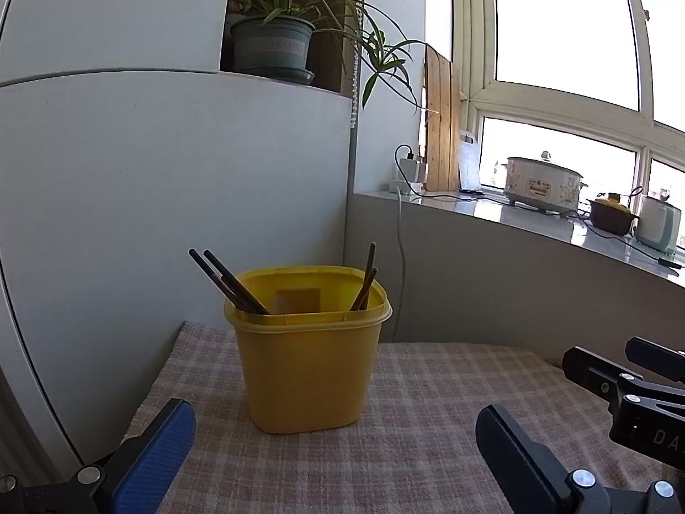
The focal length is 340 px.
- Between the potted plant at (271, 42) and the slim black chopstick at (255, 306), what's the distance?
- 46.4 cm.
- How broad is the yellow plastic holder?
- 12.0 cm.
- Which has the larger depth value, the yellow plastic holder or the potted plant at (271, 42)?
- The potted plant.
